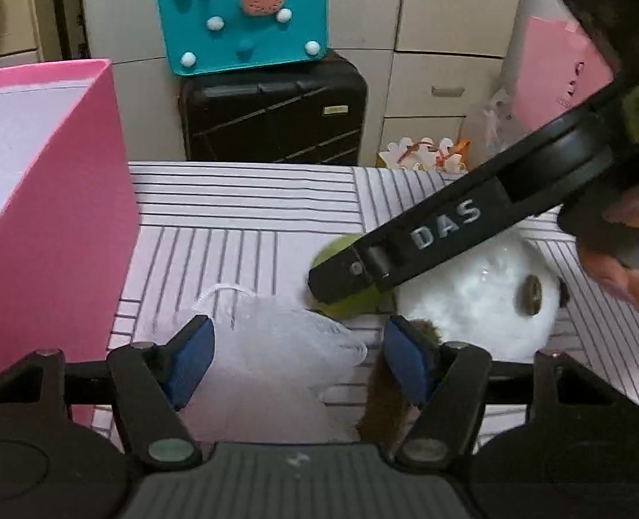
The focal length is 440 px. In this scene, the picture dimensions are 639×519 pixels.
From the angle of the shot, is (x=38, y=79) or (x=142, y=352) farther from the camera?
(x=38, y=79)

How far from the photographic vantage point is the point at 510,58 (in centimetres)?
97.6

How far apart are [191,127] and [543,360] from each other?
2.382ft

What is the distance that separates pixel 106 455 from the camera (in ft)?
0.177

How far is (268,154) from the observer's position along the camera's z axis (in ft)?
2.578

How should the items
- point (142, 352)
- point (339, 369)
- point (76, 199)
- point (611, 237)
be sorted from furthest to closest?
point (339, 369) > point (76, 199) > point (611, 237) > point (142, 352)

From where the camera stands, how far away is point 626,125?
98mm

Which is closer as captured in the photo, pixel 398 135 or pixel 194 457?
pixel 194 457

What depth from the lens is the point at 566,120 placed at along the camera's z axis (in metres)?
0.098

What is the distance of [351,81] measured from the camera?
74.6cm

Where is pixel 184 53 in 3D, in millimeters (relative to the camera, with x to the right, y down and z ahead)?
(-228, -349, 652)

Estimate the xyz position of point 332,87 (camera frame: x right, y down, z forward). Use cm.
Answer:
(2.6, -30.6, 73.3)

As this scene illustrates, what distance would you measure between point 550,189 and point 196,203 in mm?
222

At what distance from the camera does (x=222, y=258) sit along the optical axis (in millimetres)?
242

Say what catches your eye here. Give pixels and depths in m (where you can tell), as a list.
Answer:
- pink box (47, 225): 0.129 m
- white plush toy (489, 298): 0.163 m
- black suitcase (273, 114): 0.730 m
- green sponge (352, 309)
- white mesh puff (284, 359)
- teal bag (242, 19): 0.638 m

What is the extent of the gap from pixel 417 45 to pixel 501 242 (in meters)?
0.922

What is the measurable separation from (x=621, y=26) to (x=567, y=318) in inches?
7.32

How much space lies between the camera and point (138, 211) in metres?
0.247
